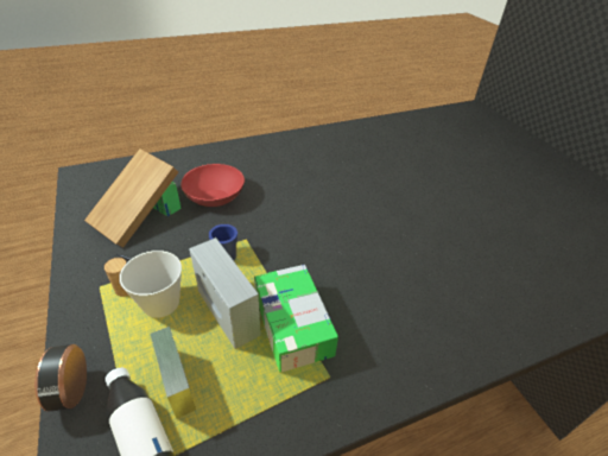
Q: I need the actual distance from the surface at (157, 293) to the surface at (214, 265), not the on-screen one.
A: 9.8 cm
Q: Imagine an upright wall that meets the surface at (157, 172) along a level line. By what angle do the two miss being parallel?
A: 59 deg
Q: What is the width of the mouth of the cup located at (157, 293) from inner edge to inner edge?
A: 9.2 cm
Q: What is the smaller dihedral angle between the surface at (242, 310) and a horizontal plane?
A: 90 deg
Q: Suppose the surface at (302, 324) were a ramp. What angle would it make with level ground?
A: 0 deg
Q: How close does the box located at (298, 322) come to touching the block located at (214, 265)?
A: 1.1 cm
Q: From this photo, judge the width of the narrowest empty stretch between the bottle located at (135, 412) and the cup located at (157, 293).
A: 10.2 cm
